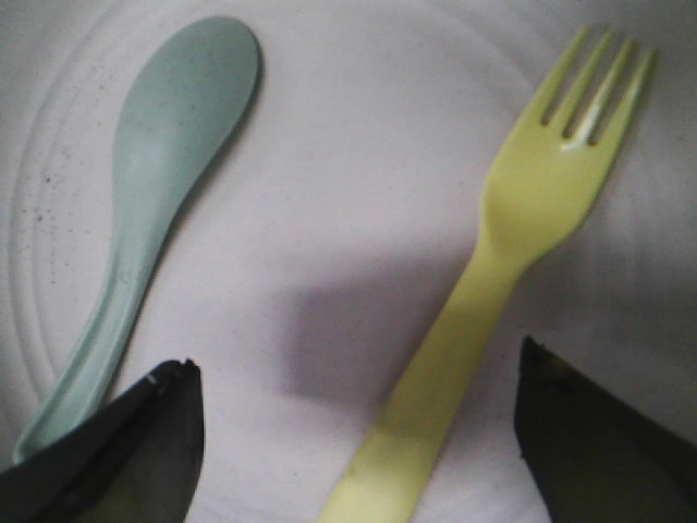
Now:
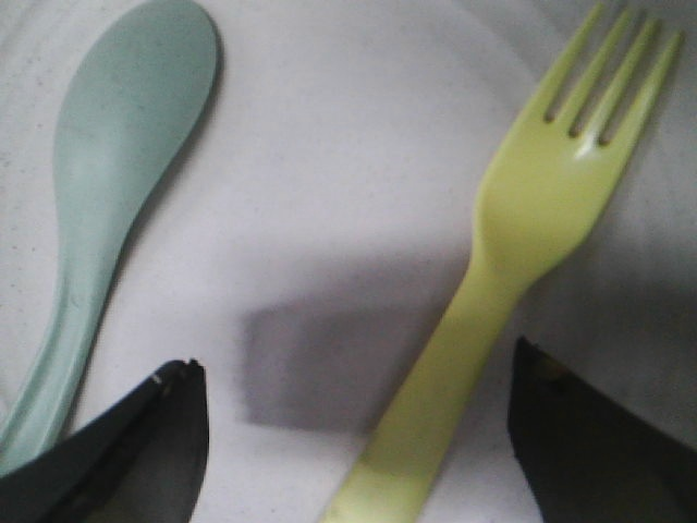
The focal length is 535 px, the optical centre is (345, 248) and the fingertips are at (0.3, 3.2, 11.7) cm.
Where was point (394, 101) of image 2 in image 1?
[411, 107]
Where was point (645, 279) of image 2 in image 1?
[632, 263]
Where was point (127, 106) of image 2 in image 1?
[181, 105]
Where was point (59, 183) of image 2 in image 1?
[117, 171]
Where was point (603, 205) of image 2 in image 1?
[594, 196]
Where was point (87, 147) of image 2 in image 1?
[144, 139]
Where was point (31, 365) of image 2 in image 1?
[79, 336]
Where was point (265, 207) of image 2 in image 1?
[295, 196]
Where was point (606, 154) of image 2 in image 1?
[595, 152]
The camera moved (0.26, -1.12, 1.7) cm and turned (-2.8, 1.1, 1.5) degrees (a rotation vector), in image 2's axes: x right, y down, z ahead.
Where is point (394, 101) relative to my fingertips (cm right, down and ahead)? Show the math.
Same point in image 1: (411, 107)
Lens distortion: small
With the camera's turn undone = (411, 107) rotated by (2.8, -1.1, -1.5) degrees = (397, 77)
Shift in y = 77 - 101 = -24 px
Pixels from centre = 77 - 248 = -171 px
Depth = (focal length * move down - pixels from centre * move ahead) / shift = (535 * (-1.12) - (-171) * 1.7) / (-24) = (-599.2 - (-290.7)) / (-24) = -308.5 / (-24) = 12.9 cm
Right of the camera = (x - centre x) * depth / focal length = (394 - 345) * 12.9 / 535 = 1.2 cm
Down from the camera = (y - centre y) * depth / focal length = (101 - 248) * 12.9 / 535 = -3.5 cm
From the fingertips = (right, down, depth) - fingertips = (1.2, -3.5, 12.9) - (0.3, 3.2, 11.7) = (0.9, -6.7, 1.2) cm
Between the fingers? no
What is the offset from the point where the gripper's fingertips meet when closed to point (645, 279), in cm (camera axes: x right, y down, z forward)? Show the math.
Same point in image 1: (632, 263)
Lens distortion: small
With the camera's turn undone = (632, 263) rotated by (2.8, -1.1, -1.5) degrees = (619, 230)
Shift in y = 230 - 279 = -49 px
Pixels from centre = 230 - 248 = -18 px
Depth = (focal length * move down - pixels from centre * move ahead) / shift = (535 * (-1.12) - (-18) * 1.7) / (-49) = (-599.2 - (-30.6)) / (-49) = -568.6 / (-49) = 11.6 cm
Right of the camera = (x - centre x) * depth / focal length = (645 - 345) * 11.6 / 535 = 6.5 cm
Down from the camera = (y - centre y) * depth / focal length = (279 - 248) * 11.6 / 535 = 0.7 cm
From the fingertips = (right, down, depth) - fingertips = (6.5, 0.7, 11.6) - (0.3, 3.2, 11.7) = (6.2, -2.5, -0.1) cm
Between the fingers? no
